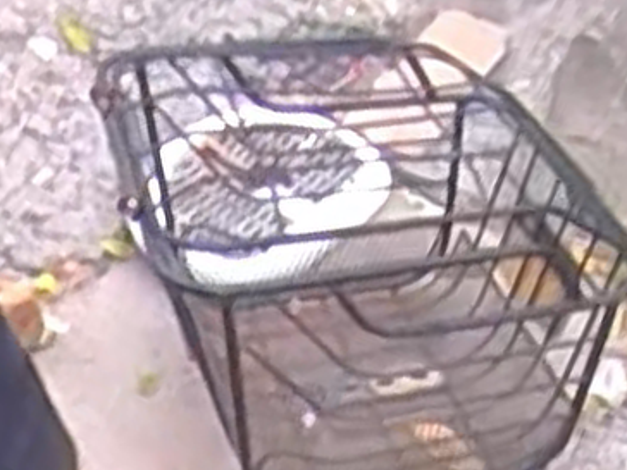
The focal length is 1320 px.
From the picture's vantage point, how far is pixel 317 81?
1070 millimetres

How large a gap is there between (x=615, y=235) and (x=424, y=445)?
7.54 inches

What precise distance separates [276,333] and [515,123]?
24.6cm

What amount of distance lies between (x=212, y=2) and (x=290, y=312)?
0.383 m

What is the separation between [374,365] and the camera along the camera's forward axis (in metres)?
0.988

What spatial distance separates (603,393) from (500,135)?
0.678ft

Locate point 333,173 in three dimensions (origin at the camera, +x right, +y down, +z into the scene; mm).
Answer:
(16, -51, 1092)

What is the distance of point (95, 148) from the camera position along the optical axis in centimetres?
116.5

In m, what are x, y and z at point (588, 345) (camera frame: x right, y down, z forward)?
(0.177, 0.071, 0.844)

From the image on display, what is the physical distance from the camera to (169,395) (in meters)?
0.970

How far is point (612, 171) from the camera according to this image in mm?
1215

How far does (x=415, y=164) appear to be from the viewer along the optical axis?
3.480ft

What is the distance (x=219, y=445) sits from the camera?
893 millimetres

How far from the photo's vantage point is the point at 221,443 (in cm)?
89.3

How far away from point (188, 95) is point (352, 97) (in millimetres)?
163

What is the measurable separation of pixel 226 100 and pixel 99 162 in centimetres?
25.5

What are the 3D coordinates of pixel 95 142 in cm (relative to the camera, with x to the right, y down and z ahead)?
(-19.0, -8.1, 116.0)

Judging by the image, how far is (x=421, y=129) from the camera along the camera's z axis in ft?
3.331
